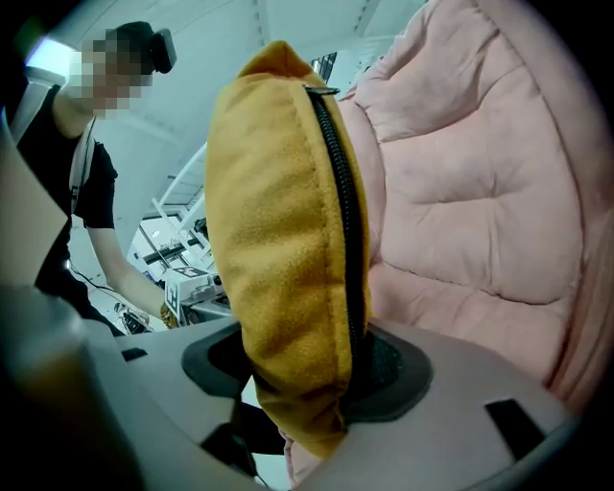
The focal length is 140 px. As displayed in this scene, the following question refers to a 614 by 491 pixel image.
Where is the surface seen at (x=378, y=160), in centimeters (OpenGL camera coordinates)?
(17.2, 19.7, -29.5)

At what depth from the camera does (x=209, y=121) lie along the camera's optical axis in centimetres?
174.4

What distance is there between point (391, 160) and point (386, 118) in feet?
0.34

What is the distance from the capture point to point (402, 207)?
0.916 feet

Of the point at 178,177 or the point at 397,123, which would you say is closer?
the point at 397,123

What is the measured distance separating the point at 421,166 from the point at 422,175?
1.9cm

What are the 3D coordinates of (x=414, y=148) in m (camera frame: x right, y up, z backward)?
(0.222, 0.195, -0.223)

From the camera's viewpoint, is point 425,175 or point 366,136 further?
point 366,136

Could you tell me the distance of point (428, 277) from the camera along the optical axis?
260mm

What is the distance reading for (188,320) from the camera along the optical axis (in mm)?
166

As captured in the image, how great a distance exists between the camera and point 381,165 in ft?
0.97

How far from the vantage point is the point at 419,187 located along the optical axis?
0.776 ft

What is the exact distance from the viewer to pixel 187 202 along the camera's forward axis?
192.3 centimetres

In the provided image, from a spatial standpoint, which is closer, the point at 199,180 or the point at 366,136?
the point at 366,136

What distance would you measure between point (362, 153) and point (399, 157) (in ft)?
0.29

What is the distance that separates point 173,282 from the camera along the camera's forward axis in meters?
0.18

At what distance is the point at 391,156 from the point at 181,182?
7.135ft

